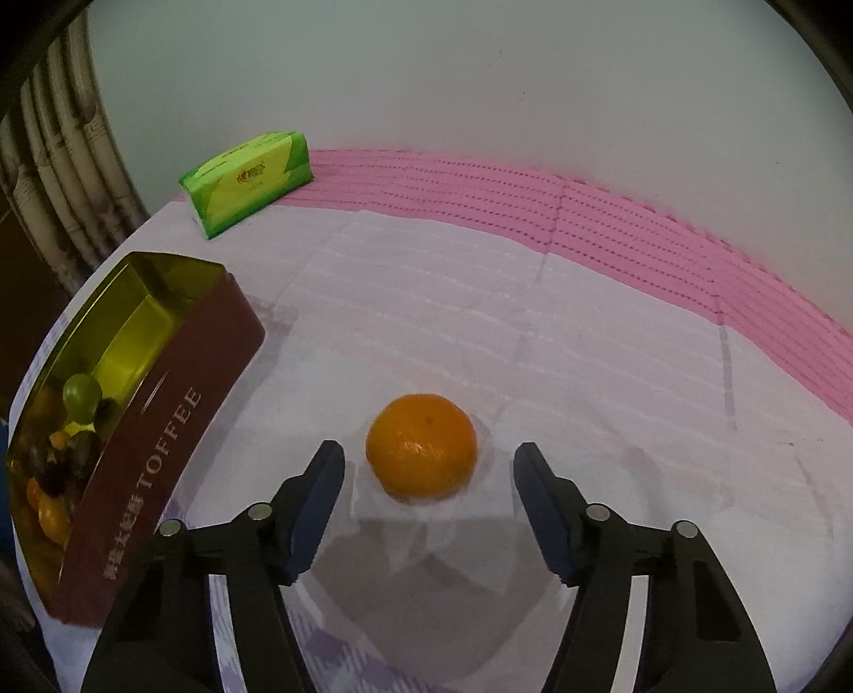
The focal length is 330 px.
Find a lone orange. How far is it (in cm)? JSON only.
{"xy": [421, 445], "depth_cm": 10.7}
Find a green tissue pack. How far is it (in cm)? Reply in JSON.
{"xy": [248, 179], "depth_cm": 25.1}
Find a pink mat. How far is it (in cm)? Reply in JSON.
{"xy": [640, 224], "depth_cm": 23.2}
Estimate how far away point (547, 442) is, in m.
0.14
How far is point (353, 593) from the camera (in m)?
0.10
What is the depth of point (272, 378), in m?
0.16
